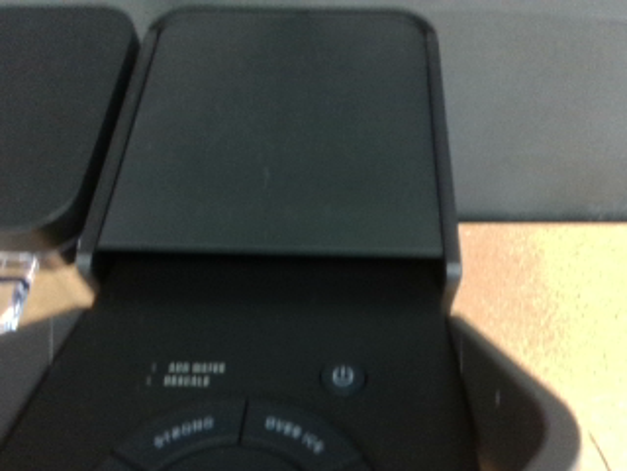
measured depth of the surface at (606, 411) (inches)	18.3
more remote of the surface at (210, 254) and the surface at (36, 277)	surface at (36, 277)
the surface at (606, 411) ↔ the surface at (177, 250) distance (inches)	15.9
